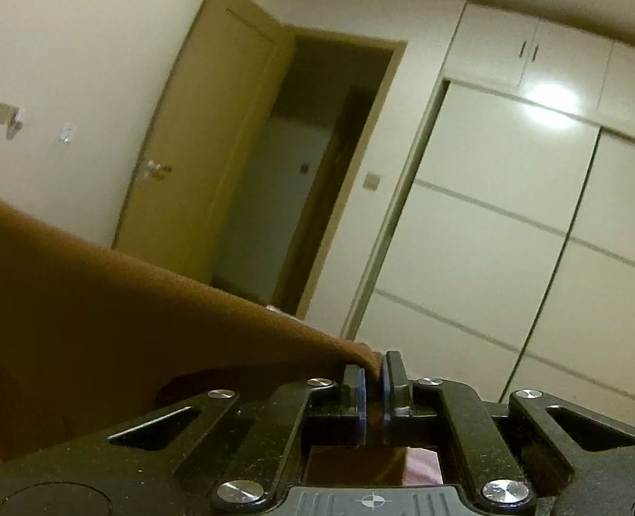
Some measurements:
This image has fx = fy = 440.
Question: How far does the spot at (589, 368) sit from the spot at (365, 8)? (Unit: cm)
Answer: About 253.8 cm

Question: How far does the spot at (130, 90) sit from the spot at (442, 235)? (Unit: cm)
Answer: About 177.8 cm

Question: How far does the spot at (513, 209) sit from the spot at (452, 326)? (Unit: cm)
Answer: About 68.0 cm

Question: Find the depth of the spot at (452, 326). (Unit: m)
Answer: About 2.258 m

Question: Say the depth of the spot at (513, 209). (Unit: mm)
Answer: About 2159 mm

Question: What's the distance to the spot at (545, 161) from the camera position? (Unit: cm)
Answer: About 208.8 cm

